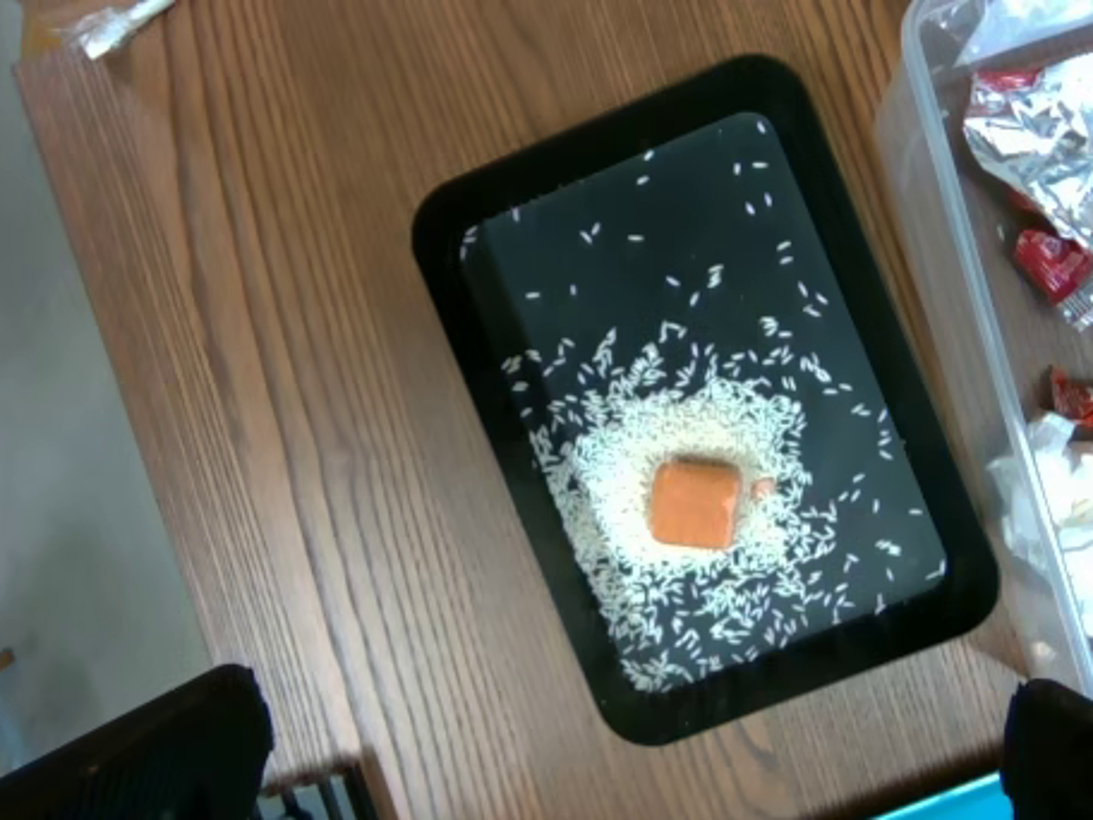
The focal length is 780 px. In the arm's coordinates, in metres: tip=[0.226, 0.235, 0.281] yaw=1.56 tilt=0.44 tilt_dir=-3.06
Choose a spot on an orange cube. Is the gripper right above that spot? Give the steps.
Orange cube: pixel (696, 490)
Going straight down, the gripper lands at: (660, 498)
Gap right in the image ≈ 0.016 m
Gap up in the image ≈ 0.004 m
Image right, in the arm's axes = (cos(yaw), sin(yaw)) = (cos(1.56), sin(1.56)) = (0.011, 1.000)
Image up, in the arm's axes = (-sin(yaw), cos(yaw)) = (-1.000, 0.011)
Move = gap right × image right + gap up × image up = 0.016 × (0.011, 1.000) + 0.004 × (-1.000, 0.011) = (-0.004, 0.016) m
Target = tip + move = (0.226, 0.235) + (-0.004, 0.016) = (0.222, 0.251) m
Distance to move = √((-0.004)² + 0.016²) = 0.016 m
Lined up (within 0.02 m)? 0.016 < 0.02, so yes
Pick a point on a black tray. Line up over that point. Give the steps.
Black tray: pixel (749, 85)
Going straight down, the gripper lands at: (660, 498)
Gap right in the image ≈ 0.040 m
Gap up in the image ≈ 0.194 m
Image right, in the arm's axes = (cos(yaw), sin(yaw)) = (cos(1.56), sin(1.56)) = (0.011, 1.000)
Image up, in the arm's axes = (-sin(yaw), cos(yaw)) = (-1.000, 0.011)
Move = gap right × image right + gap up × image up = 0.040 × (0.011, 1.000) + 0.194 × (-1.000, 0.011) = (-0.194, 0.042) m
Target = tip + move = (0.226, 0.235) + (-0.194, 0.042) = (0.032, 0.277) m
Distance to move = √((-0.194)² + 0.042²) = 0.198 m
Lined up already (within 0.02 m)? 0.198 ≥ 0.02, so no
